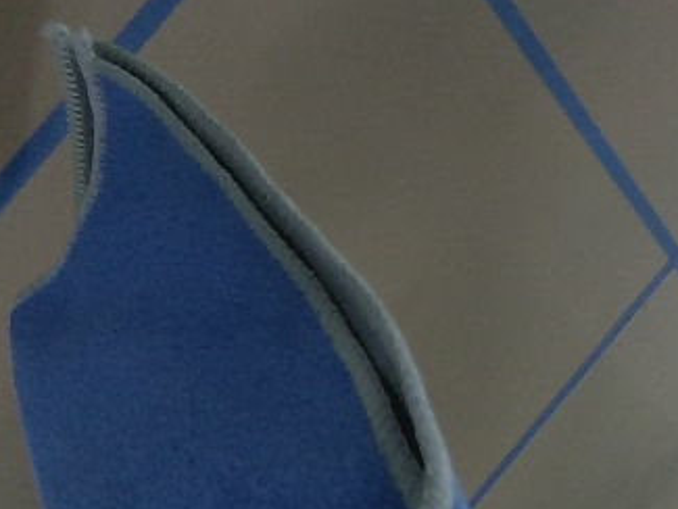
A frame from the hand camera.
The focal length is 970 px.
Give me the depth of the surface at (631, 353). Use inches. 25.8
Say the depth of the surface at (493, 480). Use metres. 0.639
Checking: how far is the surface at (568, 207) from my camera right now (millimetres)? 539
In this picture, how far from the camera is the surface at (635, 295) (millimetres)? 624
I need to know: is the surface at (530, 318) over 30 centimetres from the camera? Yes
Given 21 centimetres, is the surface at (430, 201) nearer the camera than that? No
